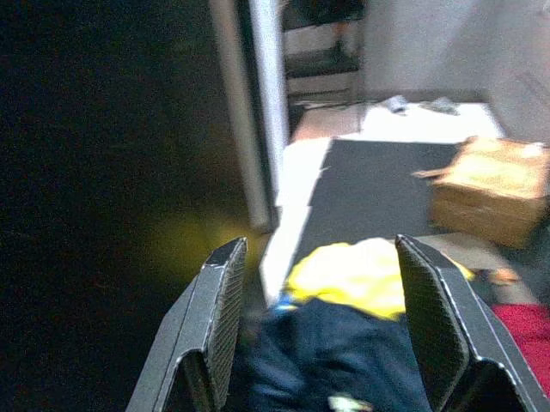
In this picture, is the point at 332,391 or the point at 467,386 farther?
the point at 332,391

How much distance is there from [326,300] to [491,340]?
1.089 ft

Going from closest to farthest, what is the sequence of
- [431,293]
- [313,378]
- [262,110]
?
[431,293], [313,378], [262,110]

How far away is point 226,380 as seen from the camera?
0.273 feet

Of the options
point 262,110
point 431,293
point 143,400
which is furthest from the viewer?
point 262,110

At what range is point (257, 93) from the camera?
1045mm

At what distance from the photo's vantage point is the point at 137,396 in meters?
0.06

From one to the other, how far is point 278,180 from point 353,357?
983 millimetres

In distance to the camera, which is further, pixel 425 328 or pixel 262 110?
pixel 262 110

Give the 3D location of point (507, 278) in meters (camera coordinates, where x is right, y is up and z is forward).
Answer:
(0.692, -0.223, 1.062)

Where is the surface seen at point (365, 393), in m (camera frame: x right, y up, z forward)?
(0.085, -0.185, 0.344)

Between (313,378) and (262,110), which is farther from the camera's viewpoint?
(262,110)

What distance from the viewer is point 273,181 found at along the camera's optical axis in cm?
125.4

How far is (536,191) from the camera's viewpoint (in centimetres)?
106.3

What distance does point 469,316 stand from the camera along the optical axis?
0.07m

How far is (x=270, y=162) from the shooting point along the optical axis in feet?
3.92

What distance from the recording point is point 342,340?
1.172 feet

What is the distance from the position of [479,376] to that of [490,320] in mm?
12

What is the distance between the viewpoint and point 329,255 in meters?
0.49

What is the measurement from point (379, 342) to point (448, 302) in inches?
12.32

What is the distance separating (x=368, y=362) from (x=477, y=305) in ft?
1.02

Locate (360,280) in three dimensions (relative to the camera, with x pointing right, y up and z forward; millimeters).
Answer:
(99, -91, 425)
